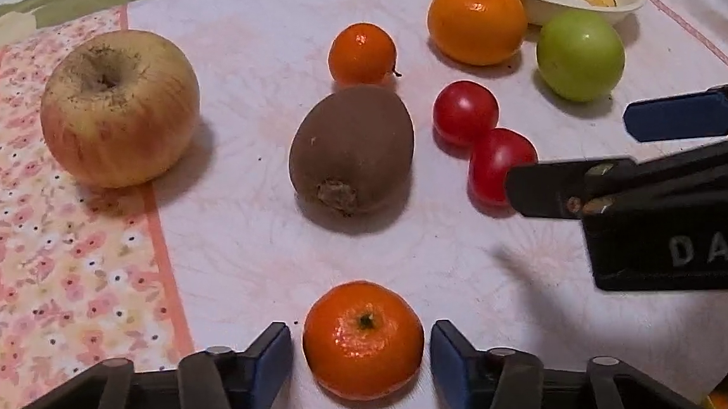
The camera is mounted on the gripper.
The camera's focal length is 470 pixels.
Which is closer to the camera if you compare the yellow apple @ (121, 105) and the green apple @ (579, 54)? The yellow apple
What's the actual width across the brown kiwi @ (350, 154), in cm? ~4.7 cm
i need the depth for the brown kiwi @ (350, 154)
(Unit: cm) ~17.5 cm
